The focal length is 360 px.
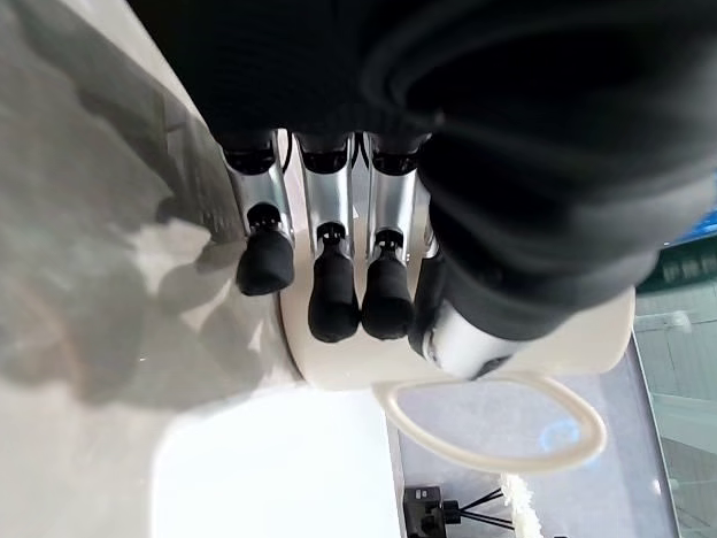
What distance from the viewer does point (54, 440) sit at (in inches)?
2.40

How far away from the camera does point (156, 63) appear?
0.357 feet

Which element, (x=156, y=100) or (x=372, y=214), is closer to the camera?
(x=156, y=100)

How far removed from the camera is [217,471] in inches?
4.17

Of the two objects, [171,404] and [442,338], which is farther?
[442,338]

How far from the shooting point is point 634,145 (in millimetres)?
44

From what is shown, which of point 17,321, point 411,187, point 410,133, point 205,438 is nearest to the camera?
point 17,321

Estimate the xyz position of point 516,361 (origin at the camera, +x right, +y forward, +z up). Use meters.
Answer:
(0.074, 0.164, -0.043)

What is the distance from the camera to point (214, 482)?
0.104m

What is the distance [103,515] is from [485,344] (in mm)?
95

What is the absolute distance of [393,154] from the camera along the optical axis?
0.379 feet

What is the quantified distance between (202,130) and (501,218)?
0.112m

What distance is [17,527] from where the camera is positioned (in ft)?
0.176

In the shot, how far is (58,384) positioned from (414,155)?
104 millimetres

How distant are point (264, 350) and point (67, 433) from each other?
0.302 ft

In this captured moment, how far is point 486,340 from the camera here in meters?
0.098

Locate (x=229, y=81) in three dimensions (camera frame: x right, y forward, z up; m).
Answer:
(-0.023, 0.069, 0.034)

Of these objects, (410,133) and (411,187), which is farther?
(411,187)

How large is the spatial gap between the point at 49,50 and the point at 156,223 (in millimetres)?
39

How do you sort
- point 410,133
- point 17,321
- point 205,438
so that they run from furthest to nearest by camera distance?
point 205,438, point 410,133, point 17,321

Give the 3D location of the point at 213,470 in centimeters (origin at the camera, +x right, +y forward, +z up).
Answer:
(-4.3, 10.4, -5.9)

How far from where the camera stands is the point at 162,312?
9.4 centimetres
